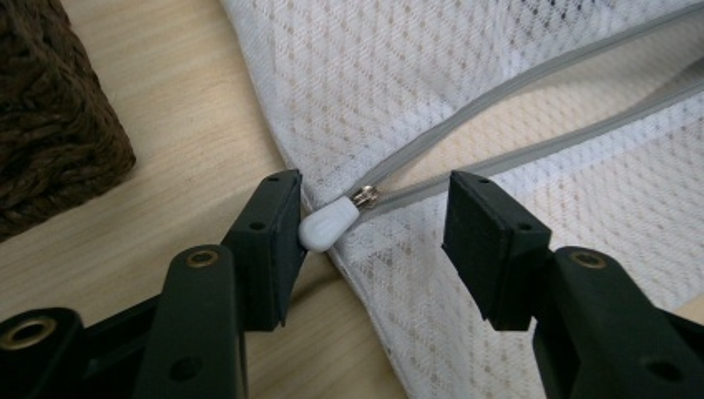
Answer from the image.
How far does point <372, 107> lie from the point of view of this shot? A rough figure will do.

136 mm

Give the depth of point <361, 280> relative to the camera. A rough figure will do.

117 mm

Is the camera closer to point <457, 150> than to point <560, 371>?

no

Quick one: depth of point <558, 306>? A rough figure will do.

67 mm

